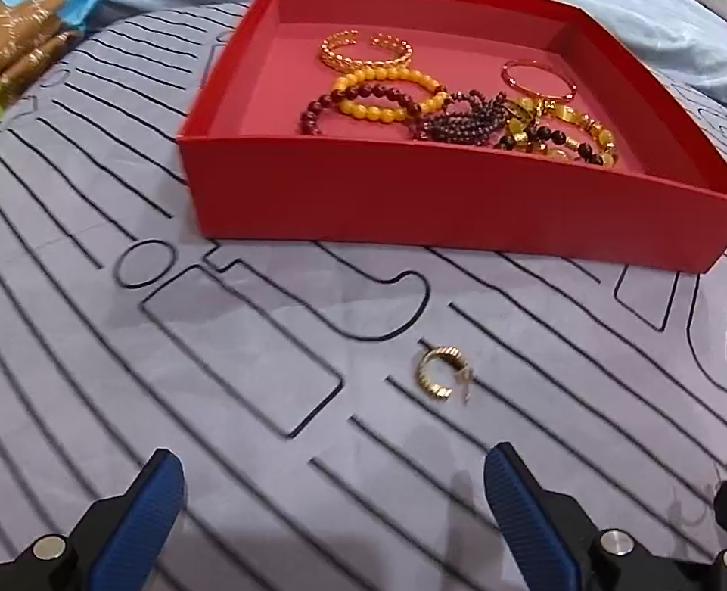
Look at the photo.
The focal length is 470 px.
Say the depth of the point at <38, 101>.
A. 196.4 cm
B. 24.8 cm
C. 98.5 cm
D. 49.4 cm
B

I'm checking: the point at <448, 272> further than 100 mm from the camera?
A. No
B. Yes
B

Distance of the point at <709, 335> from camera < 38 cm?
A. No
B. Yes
B

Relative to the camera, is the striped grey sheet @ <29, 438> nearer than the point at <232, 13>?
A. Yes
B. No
A

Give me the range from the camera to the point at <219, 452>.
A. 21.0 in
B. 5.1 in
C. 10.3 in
B

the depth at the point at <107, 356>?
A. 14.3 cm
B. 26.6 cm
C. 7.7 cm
A

